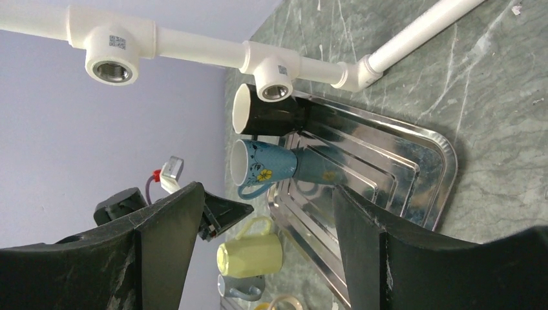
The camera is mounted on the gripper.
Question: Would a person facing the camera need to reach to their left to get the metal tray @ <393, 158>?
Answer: Yes.

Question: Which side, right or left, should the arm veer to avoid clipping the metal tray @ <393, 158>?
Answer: Left.

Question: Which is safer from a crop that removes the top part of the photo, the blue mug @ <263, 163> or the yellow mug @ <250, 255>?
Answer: The yellow mug.

